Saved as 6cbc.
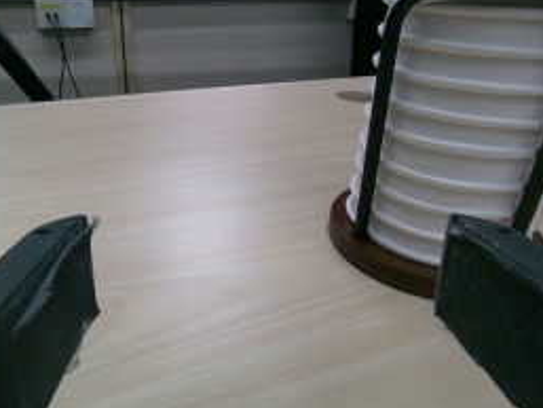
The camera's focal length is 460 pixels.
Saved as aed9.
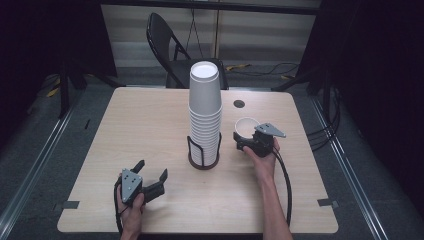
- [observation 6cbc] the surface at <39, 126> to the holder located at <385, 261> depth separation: 17.3 cm
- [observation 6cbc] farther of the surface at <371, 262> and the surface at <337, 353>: the surface at <371, 262>
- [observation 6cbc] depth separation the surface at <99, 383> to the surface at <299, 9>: 155.4 cm
